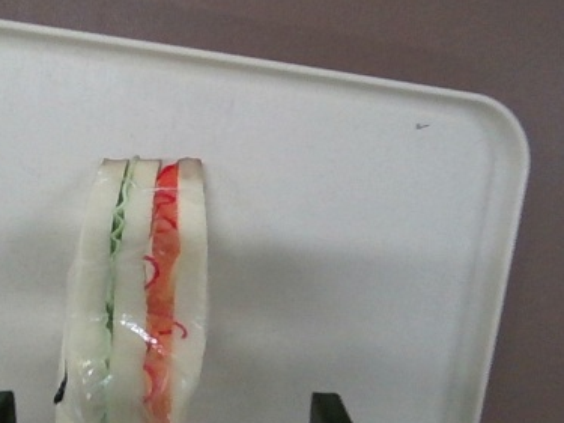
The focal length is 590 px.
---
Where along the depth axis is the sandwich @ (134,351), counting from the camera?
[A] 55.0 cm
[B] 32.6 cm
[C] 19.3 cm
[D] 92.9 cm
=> [C]
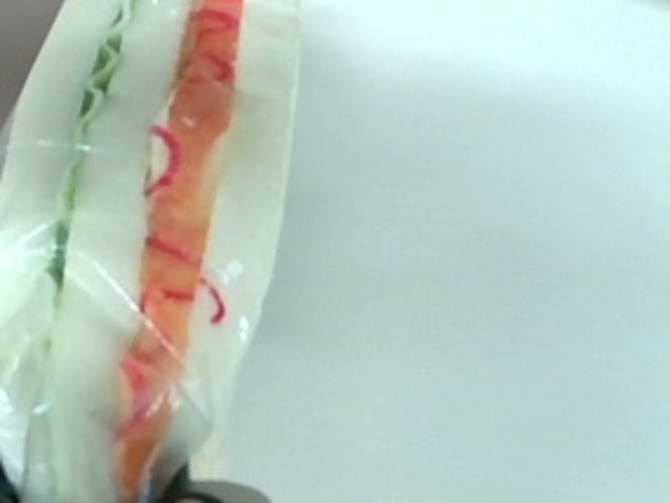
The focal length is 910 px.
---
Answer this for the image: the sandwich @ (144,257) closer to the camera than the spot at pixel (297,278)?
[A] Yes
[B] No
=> [A]
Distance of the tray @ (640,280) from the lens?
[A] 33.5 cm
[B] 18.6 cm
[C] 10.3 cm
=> [A]
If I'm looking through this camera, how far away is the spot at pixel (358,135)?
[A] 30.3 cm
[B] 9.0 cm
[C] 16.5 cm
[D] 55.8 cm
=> [A]
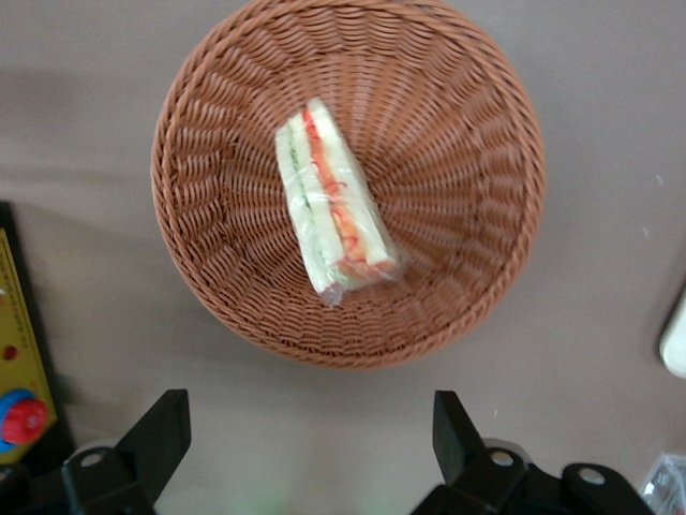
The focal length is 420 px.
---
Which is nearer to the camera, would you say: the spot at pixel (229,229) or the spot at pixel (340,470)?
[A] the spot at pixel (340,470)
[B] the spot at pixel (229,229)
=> [B]
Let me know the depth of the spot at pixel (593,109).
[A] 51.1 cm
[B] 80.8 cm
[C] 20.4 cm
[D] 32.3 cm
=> [D]
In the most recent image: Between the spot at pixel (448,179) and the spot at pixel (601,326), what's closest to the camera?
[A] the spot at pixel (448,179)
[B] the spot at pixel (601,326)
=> [A]
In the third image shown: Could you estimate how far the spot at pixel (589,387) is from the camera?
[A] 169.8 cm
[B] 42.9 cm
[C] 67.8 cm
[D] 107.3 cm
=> [B]
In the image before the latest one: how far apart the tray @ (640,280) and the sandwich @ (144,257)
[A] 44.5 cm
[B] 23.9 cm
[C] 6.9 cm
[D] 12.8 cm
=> [B]
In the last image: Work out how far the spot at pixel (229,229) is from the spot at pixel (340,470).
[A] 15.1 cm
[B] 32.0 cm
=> [B]
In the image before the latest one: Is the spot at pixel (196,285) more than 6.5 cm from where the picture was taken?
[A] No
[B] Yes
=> [B]
